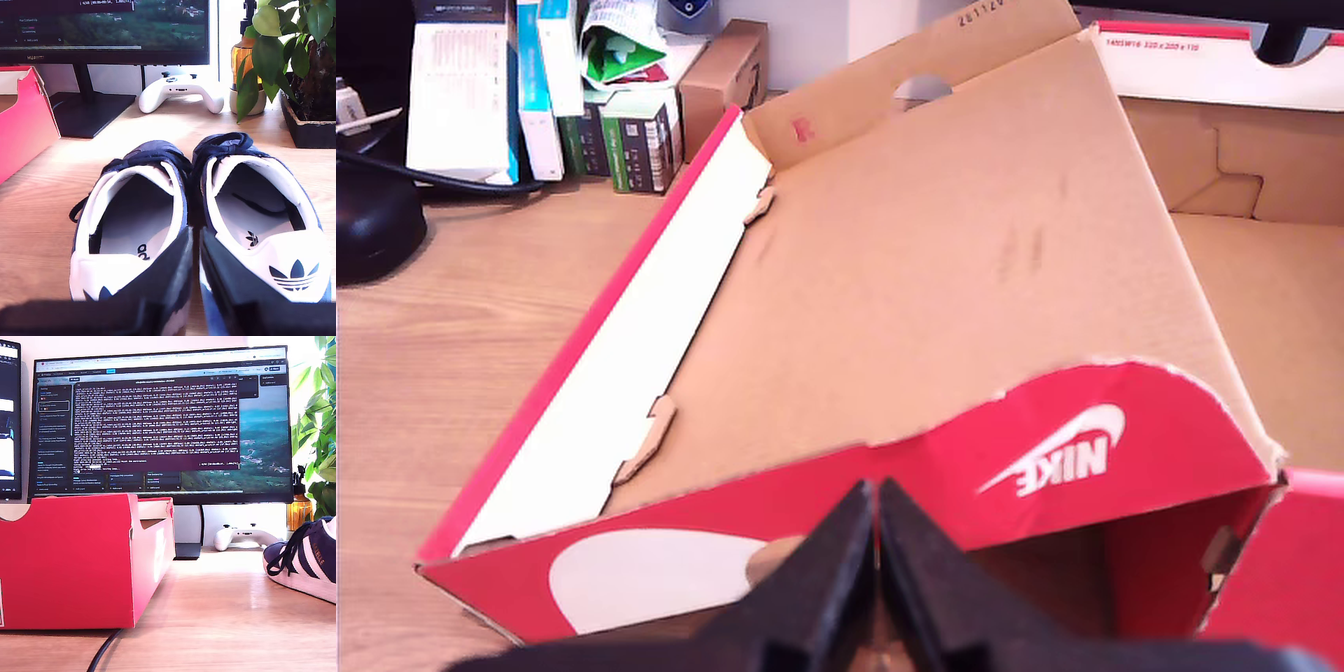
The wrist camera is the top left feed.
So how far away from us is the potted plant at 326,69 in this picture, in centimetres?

approximately 43.8 cm

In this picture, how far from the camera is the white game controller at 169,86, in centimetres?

approximately 58.2 cm

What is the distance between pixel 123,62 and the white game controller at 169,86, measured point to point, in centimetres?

approximately 13.0 cm

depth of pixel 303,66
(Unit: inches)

approximately 16.2 in

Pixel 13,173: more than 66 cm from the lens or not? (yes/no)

no

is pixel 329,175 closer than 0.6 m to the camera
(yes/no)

yes

